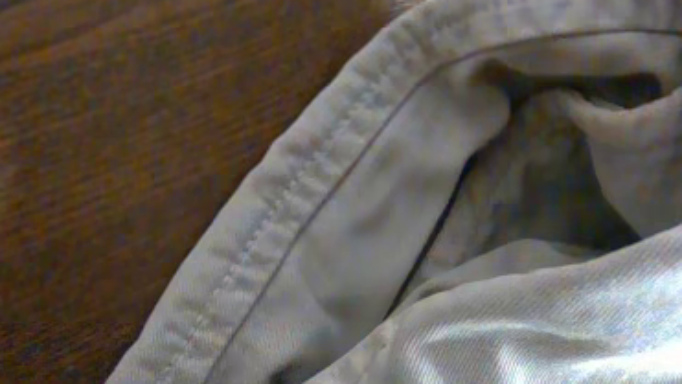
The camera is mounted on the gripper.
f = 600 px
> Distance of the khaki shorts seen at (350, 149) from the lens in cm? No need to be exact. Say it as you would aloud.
Eleven centimetres.
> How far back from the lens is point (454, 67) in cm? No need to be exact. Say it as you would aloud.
Twelve centimetres.
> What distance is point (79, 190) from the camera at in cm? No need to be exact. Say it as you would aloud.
Nine centimetres.
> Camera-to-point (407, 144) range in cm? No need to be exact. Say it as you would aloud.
Twelve centimetres.
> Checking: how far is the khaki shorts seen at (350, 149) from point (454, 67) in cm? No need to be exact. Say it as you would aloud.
Three centimetres.
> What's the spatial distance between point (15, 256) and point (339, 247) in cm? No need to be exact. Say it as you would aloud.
Six centimetres.
